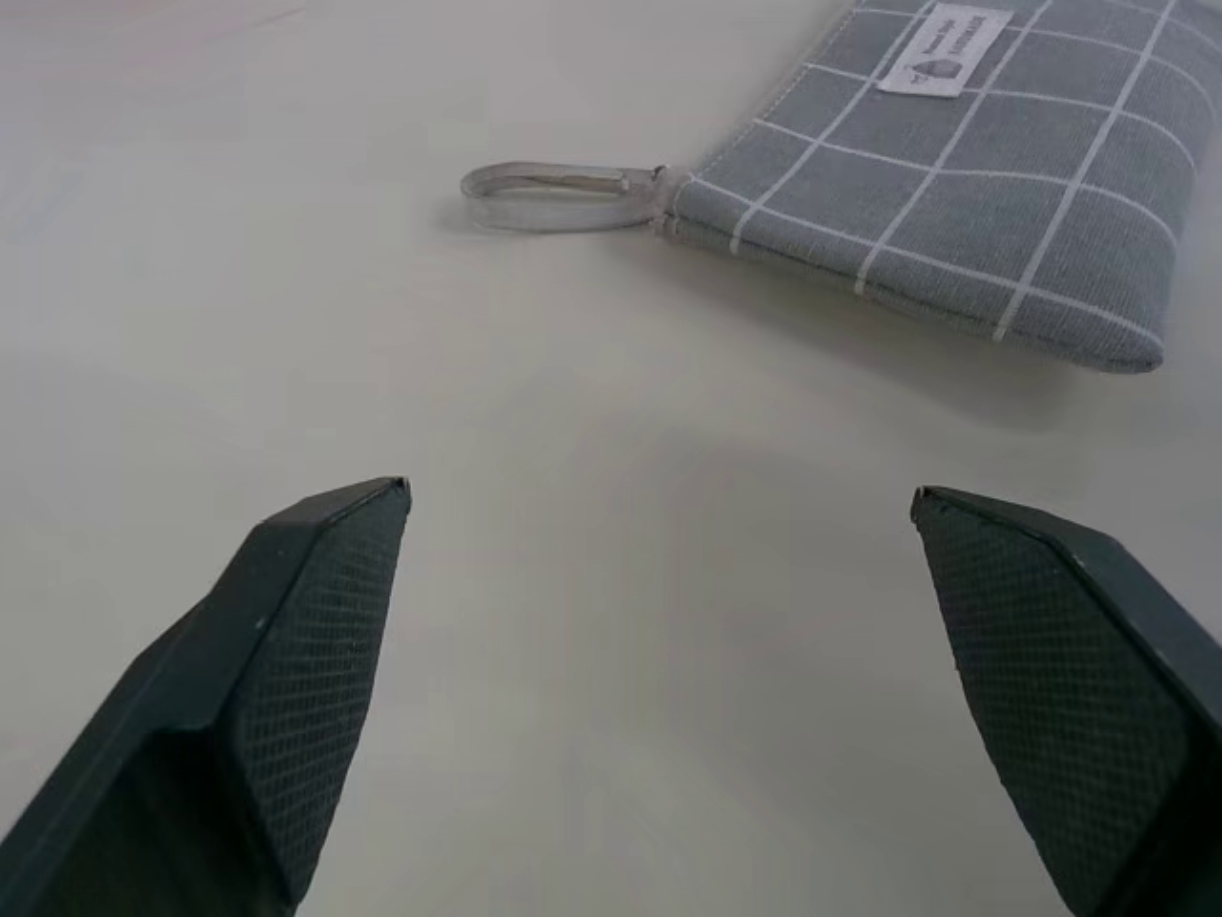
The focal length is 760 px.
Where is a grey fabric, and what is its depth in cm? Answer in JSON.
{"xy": [1007, 211], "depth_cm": 18.9}
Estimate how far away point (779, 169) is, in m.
0.222
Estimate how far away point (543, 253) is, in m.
0.237
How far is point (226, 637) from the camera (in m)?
0.061
